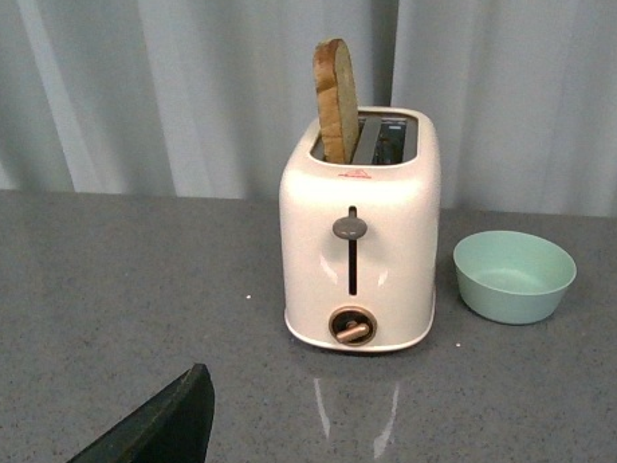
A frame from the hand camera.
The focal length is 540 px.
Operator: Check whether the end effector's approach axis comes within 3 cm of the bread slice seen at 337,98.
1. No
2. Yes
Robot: 1. No
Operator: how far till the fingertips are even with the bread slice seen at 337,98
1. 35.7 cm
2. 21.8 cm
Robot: 1. 35.7 cm
